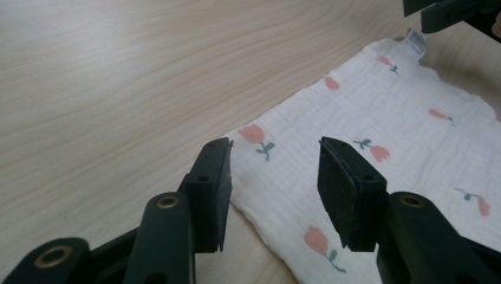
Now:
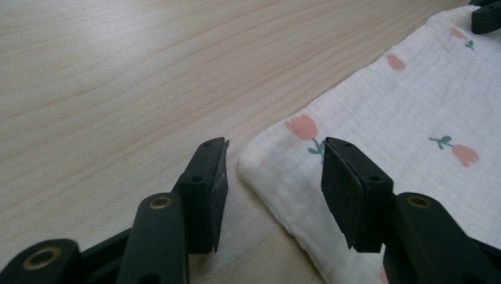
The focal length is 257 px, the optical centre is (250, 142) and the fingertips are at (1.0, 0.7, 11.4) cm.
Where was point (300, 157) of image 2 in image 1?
[249, 155]
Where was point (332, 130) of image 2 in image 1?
[276, 136]
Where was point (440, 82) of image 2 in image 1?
[366, 98]
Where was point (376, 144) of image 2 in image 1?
[310, 146]
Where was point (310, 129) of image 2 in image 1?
[258, 135]
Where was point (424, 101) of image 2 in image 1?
[352, 113]
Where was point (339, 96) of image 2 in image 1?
[283, 110]
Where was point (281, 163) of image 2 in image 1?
[235, 160]
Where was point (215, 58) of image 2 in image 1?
[186, 81]
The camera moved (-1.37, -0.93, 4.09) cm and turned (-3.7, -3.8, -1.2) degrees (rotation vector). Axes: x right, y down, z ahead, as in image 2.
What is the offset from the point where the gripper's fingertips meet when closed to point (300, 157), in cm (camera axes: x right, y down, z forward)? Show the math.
In image 1: (249, 155)
Lens distortion: small
Corrected for the turn = (249, 155) rotated by (3.7, 3.8, 1.2) degrees = (266, 139)
Shift in x = 266 - 300 = -34 px
Pixels from centre = 266 - 250 = 16 px
Depth = (focal length × move right - pixels from centre × move ahead) / shift = (257 × (-1.37) - 16 × 4.09) / (-34) = (-352.09 - 65.44) / (-34) = -417.53 / (-34) = 12.3 cm
Right of the camera = (x - centre x) × depth / focal length = (300 - 250) × 12.3 / 257 = 2.4 cm
Down from the camera = (y - centre y) × depth / focal length = (157 - 142) × 12.3 / 257 = 0.7 cm
From the fingertips = (right, down, depth) - fingertips = (2.4, 0.7, 12.3) - (1.0, 0.7, 11.4) = (1.4, 0.0, 0.9) cm
Between the fingers? maybe
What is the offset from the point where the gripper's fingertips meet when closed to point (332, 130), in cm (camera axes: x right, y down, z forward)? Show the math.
In image 1: (276, 136)
Lens distortion: small
Corrected for the turn = (276, 136) rotated by (3.7, 3.8, 1.2) degrees = (294, 120)
Shift in x = 294 - 332 = -38 px
Pixels from centre = 294 - 250 = 44 px
Depth = (focal length × move right - pixels from centre × move ahead) / shift = (257 × (-1.37) - 44 × 4.09) / (-38) = (-352.09 - 179.96) / (-38) = -532.05 / (-38) = 14.0 cm
Right of the camera = (x - centre x) × depth / focal length = (332 - 250) × 14.0 / 257 = 4.5 cm
Down from the camera = (y - centre y) × depth / focal length = (130 - 142) × 14.0 / 257 = -0.7 cm
From the fingertips = (right, down, depth) - fingertips = (4.5, -0.7, 14.0) - (1.0, 0.7, 11.4) = (3.5, -1.4, 2.6) cm
Between the fingers? no
